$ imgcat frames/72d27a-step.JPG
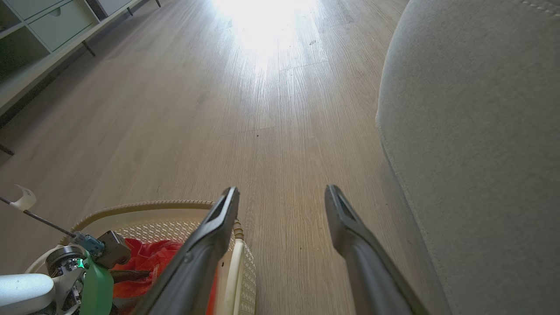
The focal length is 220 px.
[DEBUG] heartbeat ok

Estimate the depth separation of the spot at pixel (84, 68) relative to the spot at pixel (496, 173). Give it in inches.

47.6 inches

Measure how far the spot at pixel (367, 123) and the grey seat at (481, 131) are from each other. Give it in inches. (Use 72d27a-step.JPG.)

15.9 inches

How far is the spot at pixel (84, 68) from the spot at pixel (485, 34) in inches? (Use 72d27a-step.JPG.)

75.3 inches

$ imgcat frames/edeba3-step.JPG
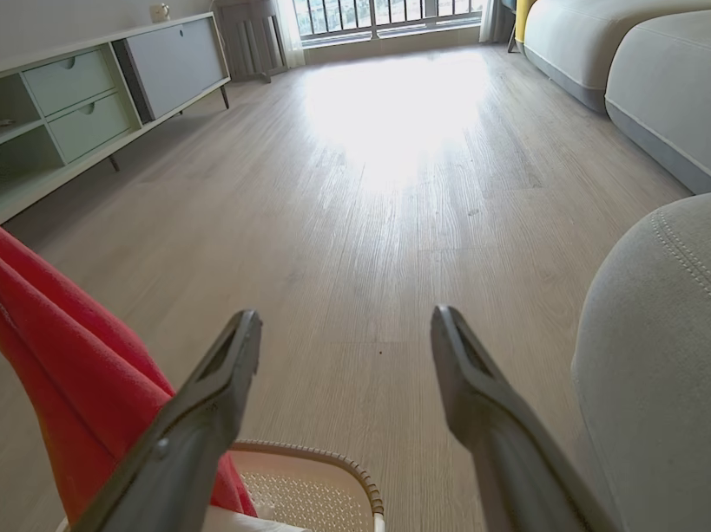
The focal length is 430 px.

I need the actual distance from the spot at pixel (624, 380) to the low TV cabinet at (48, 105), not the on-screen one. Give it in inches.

63.5 inches

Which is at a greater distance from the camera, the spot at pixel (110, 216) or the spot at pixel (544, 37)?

the spot at pixel (544, 37)

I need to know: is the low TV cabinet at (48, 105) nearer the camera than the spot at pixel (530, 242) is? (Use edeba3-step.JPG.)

no

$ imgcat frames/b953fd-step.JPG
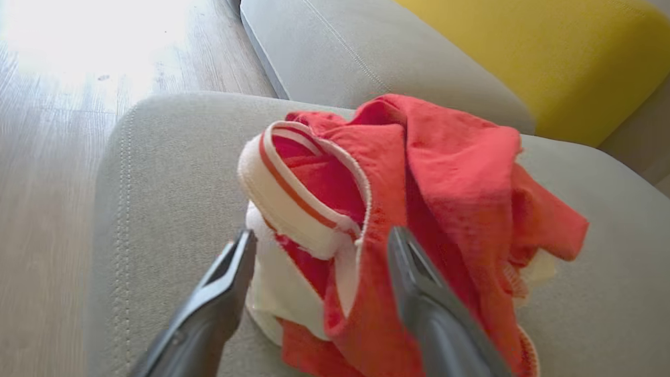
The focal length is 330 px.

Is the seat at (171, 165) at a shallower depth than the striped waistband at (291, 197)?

no

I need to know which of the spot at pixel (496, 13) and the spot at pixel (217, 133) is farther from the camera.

the spot at pixel (496, 13)

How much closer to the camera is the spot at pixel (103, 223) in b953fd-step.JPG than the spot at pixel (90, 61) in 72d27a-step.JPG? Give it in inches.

46.3 inches

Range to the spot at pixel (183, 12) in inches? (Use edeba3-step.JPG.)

100.3 inches

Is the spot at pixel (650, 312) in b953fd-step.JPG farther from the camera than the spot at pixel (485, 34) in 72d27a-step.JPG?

yes

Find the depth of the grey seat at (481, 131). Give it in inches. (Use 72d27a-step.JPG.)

5.9 inches

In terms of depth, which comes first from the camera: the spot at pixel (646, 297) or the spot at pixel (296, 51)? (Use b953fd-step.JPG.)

the spot at pixel (646, 297)

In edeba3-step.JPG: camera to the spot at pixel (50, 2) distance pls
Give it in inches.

64.3 inches

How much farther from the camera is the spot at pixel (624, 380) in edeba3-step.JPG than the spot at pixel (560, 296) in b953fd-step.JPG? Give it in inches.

3.8 inches

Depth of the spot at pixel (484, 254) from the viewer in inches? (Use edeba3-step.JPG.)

38.0 inches

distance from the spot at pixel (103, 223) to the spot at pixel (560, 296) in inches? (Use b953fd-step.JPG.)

15.0 inches

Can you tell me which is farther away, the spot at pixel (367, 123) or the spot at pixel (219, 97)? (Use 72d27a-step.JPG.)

the spot at pixel (219, 97)

